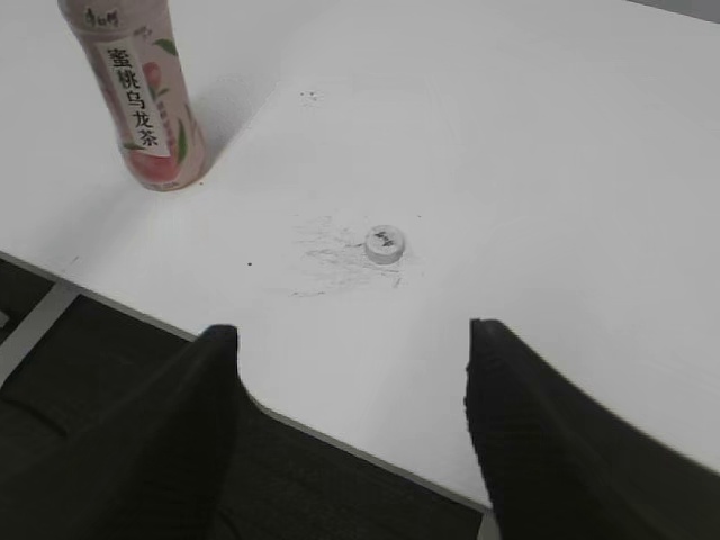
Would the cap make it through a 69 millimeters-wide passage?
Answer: Yes
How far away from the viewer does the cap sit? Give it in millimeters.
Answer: Around 411 millimeters
